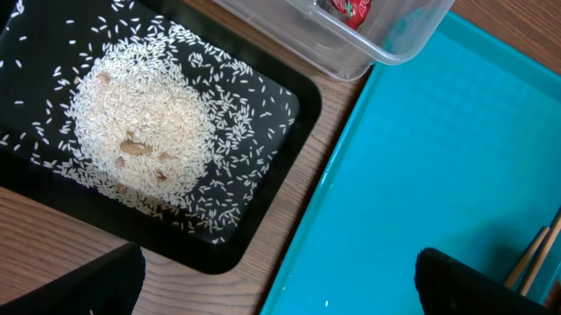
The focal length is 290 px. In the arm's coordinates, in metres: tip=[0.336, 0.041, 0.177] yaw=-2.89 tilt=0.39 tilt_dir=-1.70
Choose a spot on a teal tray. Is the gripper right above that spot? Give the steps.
Teal tray: at (441, 179)
Spot straight below the gripper: (252, 175)
Gap right in the picture ~ 0.200 m
Gap up in the picture ~ -0.007 m
Picture right, in the arm's axes = (cos(yaw), sin(yaw)) = (cos(-2.89), sin(-2.89)) = (-0.969, -0.249)
Picture up, in the arm's axes = (-sin(yaw), cos(yaw)) = (0.249, -0.969)
Move = gap right * picture right + gap up * picture up = 0.200 * (-0.969, -0.249) + (-0.007) * (0.249, -0.969) = (-0.196, -0.043) m
New position = tip + move = (0.336, 0.041) + (-0.196, -0.043) = (0.140, -0.002) m
Length of the move = sqrt((-0.196)**2 + (-0.043)**2) = 0.201 m
Lined up (within 0.02 m)? 0.201 >= 0.02, so no
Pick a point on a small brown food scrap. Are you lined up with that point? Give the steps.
Small brown food scrap: at (133, 148)
Spot straight below the gripper: (252, 175)
Gap right in the picture ~ -0.105 m
Gap up in the picture ~ 0.026 m
Picture right, in the arm's axes = (cos(yaw), sin(yaw)) = (cos(-2.89), sin(-2.89)) = (-0.969, -0.249)
Picture up, in the arm's axes = (-sin(yaw), cos(yaw)) = (0.249, -0.969)
Move = gap right * picture right + gap up * picture up = -0.105 * (-0.969, -0.249) + 0.026 * (0.249, -0.969) = (0.108, 0.001) m
New position = tip + move = (0.336, 0.041) + (0.108, 0.001) = (0.444, 0.042) m
Length of the move = sqrt(0.108**2 + 0.001**2) = 0.108 m
Lined up (within 0.02 m)? 0.108 >= 0.02, so no
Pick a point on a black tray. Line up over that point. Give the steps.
Black tray: at (26, 178)
Spot straight below the gripper: (252, 175)
Gap right in the picture ~ -0.188 m
Gap up in the picture ~ 0.000 m
Picture right, in the arm's axes = (cos(yaw), sin(yaw)) = (cos(-2.89), sin(-2.89)) = (-0.969, -0.249)
Picture up, in the arm's axes = (-sin(yaw), cos(yaw)) = (0.249, -0.969)
Move = gap right * picture right + gap up * picture up = -0.188 * (-0.969, -0.249) + 0.000 * (0.249, -0.969) = (0.182, 0.047) m
New position = tip + move = (0.336, 0.041) + (0.182, 0.047) = (0.518, 0.088) m
Length of the move = sqrt(0.182**2 + 0.047**2) = 0.188 m
Already lined up (within 0.02 m)? 0.188 >= 0.02, so no
